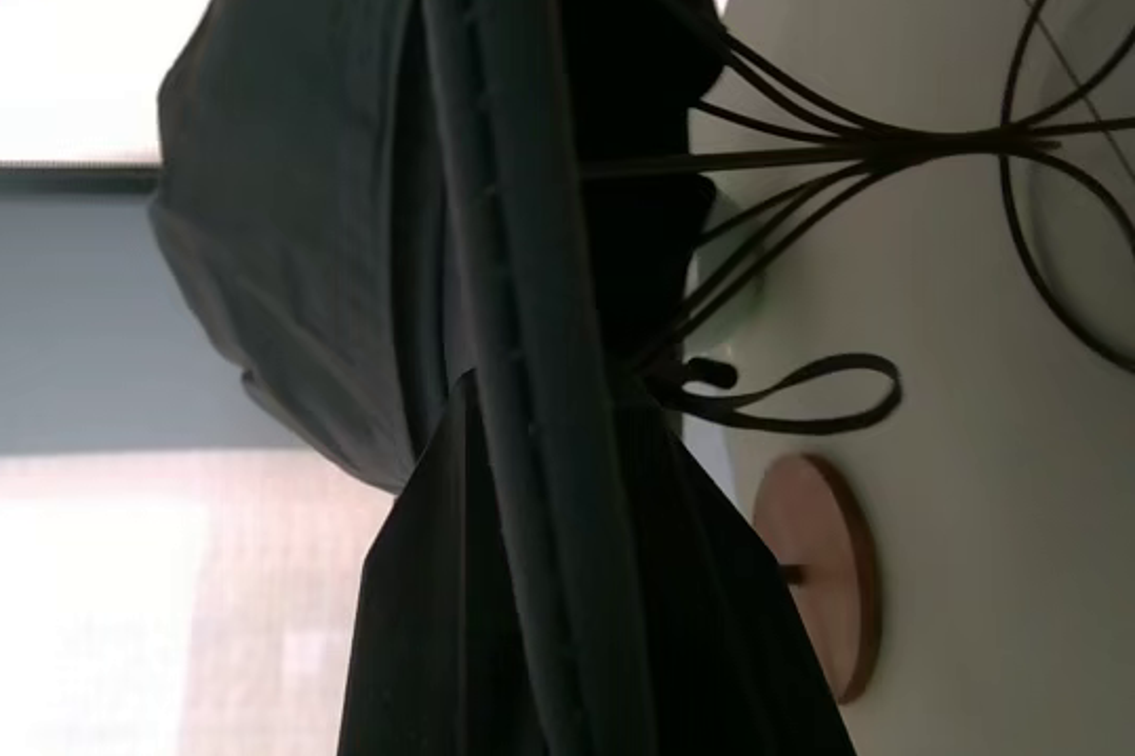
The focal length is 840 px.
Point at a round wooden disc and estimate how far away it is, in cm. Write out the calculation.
Location: (830, 571)
Endpoints: (780, 457), (876, 661)
Size in the image = sqrt((876 - 780)^2 + (661 - 457)^2) = 225 px
True size: about 12.7 cm
Distance from the camera = focal length * true size / size in the image = 840 * 12.7 / 225 = 47.4 cm
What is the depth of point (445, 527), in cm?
7.0
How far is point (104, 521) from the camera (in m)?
0.766
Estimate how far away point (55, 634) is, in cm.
73.0
